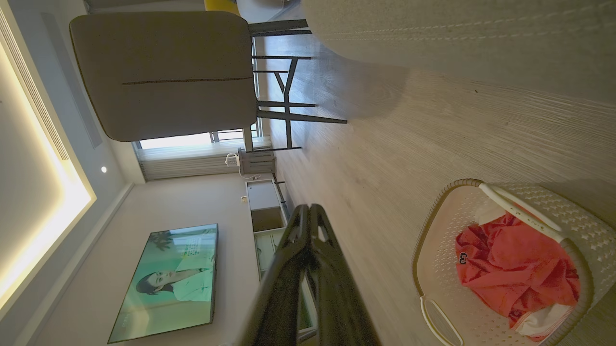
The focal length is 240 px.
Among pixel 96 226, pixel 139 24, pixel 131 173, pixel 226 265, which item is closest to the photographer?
pixel 139 24

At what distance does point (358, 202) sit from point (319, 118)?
431 millimetres

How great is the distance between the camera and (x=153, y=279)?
2130 mm

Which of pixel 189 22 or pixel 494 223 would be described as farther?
pixel 189 22

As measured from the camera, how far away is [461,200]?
16.09 inches

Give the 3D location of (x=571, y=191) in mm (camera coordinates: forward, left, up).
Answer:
(350, -411, -31)

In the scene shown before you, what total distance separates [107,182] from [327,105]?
3.445 meters

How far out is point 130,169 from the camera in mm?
3492

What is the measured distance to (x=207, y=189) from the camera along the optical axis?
134.60 inches

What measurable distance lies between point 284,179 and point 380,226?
2.196m

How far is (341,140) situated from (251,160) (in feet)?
7.463

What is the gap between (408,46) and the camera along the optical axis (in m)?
0.223

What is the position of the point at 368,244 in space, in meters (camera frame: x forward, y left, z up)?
(1.048, -0.273, -0.328)

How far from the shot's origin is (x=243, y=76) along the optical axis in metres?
0.916

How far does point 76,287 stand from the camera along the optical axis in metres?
2.138

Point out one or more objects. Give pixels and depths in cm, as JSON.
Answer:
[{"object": "basket", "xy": [435, 240], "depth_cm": 46.8}, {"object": "wall screen", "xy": [166, 281], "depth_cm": 211.5}]

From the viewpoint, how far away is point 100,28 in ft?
2.237

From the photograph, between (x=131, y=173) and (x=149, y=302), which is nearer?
(x=149, y=302)
